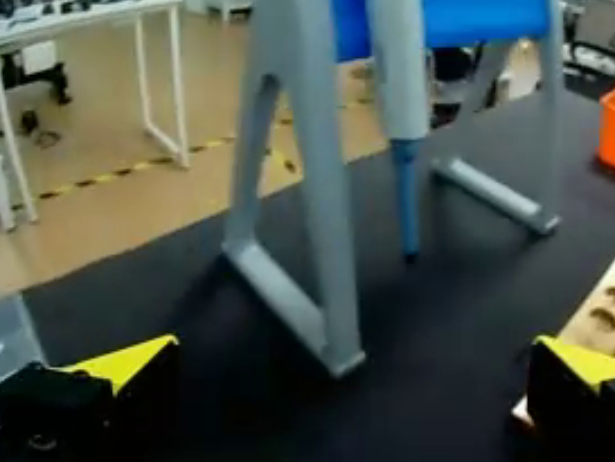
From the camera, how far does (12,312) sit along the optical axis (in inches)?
12.36

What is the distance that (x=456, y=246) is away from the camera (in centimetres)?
45.1

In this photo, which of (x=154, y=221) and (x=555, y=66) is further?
(x=154, y=221)

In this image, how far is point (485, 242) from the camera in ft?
1.499

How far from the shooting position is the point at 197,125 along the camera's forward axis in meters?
2.386

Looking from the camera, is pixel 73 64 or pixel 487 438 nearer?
pixel 487 438

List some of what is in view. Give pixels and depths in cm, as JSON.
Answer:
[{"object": "pipette", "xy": [399, 80], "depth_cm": 24.9}]

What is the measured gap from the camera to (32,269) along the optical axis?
58.10 inches

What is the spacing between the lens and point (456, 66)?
4.483 feet

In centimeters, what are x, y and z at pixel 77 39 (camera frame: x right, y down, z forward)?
(-211.0, -163.6, 370.3)

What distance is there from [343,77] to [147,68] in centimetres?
137.3

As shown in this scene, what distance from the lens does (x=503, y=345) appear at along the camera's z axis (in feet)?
1.153

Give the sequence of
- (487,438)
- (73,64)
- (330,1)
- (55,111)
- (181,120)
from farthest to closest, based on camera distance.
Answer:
(73,64) → (55,111) → (181,120) → (487,438) → (330,1)

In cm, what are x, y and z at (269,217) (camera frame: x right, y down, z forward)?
(-3.8, -1.3, 48.1)

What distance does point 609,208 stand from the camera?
20.02 inches

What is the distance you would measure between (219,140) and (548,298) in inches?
79.32

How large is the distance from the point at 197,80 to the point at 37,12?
1535 mm

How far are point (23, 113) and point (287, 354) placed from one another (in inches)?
102.83
